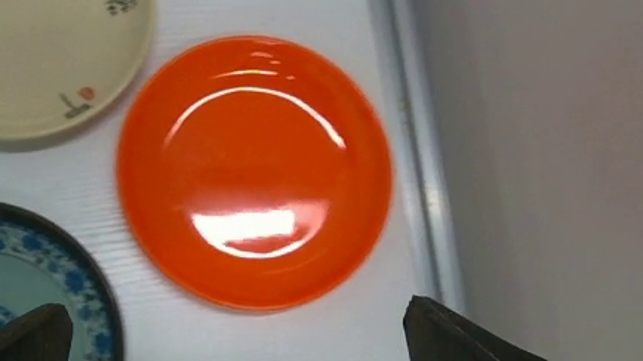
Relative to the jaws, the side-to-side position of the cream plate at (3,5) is 5.2 in to the left.
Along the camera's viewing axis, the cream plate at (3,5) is 12.4 in out.
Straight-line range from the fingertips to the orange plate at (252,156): 7.6 in.
